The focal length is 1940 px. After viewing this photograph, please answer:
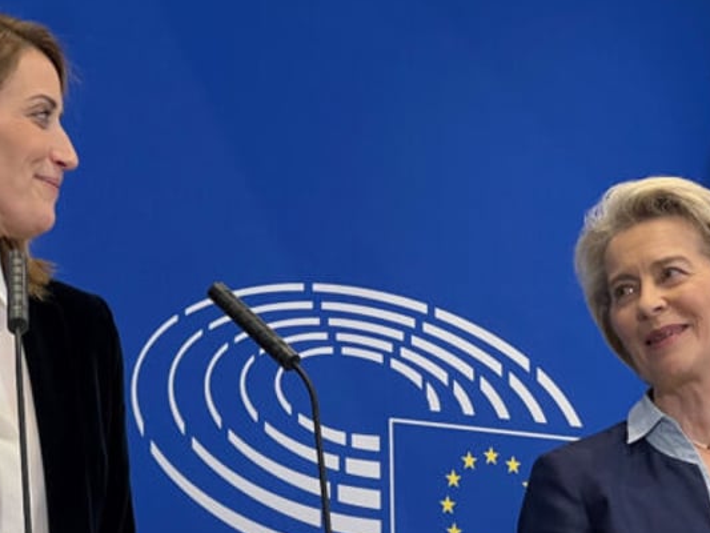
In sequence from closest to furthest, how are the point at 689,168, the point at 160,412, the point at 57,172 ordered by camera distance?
the point at 57,172, the point at 160,412, the point at 689,168

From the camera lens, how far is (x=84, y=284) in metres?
3.51

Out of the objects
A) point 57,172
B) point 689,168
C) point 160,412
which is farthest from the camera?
point 689,168

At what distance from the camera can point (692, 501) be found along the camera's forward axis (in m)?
2.90

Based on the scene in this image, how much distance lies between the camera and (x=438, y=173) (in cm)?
404

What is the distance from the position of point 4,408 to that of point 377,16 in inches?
71.9

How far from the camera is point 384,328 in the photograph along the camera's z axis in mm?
3837

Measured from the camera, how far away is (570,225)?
13.6 feet

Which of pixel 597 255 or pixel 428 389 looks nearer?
pixel 597 255

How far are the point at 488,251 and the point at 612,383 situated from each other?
1.27 ft

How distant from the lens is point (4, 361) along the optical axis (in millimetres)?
2523

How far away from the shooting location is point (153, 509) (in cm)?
344

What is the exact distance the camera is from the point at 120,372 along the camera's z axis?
274 cm

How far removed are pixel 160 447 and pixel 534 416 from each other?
2.82ft

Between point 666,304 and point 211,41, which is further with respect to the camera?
point 211,41

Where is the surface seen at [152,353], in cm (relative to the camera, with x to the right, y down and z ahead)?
(-37, 16, 352)

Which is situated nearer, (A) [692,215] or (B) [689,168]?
(A) [692,215]

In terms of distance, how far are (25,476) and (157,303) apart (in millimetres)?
1436

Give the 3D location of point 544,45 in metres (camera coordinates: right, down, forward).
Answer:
(0.41, -0.48, 4.27)

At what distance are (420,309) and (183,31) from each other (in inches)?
28.6

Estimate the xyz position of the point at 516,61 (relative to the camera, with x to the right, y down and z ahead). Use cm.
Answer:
(35, -44, 423)

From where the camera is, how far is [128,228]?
3.60 m

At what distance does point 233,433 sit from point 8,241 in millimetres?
967
